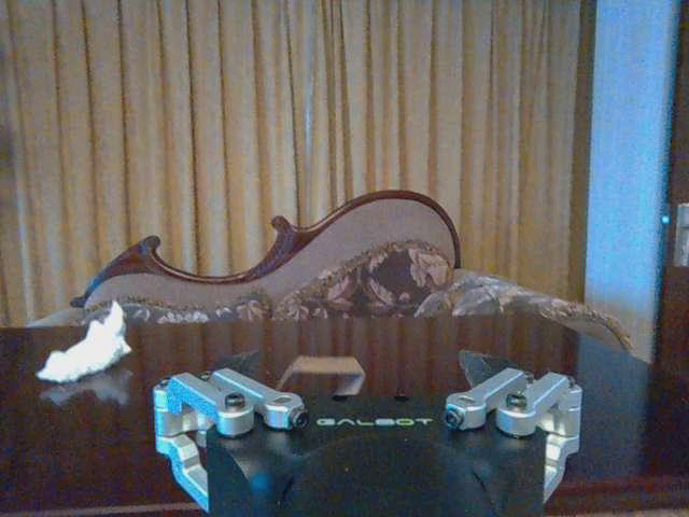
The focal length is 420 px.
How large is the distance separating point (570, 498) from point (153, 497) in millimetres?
278

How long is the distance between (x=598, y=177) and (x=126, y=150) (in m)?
2.430

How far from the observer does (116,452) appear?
1.069ft

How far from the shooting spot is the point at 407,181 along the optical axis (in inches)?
96.15

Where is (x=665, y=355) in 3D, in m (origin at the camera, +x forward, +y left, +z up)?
(1.659, -1.288, -0.376)

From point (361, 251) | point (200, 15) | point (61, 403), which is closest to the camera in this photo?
point (61, 403)

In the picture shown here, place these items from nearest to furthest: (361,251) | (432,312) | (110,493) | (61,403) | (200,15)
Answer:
(110,493), (61,403), (432,312), (361,251), (200,15)

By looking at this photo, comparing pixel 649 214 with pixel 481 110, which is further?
pixel 481 110

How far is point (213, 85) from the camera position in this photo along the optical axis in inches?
88.97

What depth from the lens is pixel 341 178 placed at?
2387mm

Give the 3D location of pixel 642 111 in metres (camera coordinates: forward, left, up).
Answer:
(1.737, -1.251, 0.623)

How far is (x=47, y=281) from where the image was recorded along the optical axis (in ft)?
7.587

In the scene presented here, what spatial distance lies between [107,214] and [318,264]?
1.300 metres

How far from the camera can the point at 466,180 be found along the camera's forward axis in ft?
8.068

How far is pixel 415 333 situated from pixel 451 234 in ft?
4.509

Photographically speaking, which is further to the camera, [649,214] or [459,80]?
[459,80]

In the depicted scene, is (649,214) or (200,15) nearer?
(649,214)

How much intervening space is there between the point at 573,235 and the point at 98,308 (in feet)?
8.275

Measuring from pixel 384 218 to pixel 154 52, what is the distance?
154.6 cm

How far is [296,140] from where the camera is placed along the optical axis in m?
2.318

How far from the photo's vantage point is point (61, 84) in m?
2.200

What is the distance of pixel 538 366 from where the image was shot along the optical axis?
1.606 feet

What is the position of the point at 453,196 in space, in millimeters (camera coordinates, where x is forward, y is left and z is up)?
(2452, -657, 377)
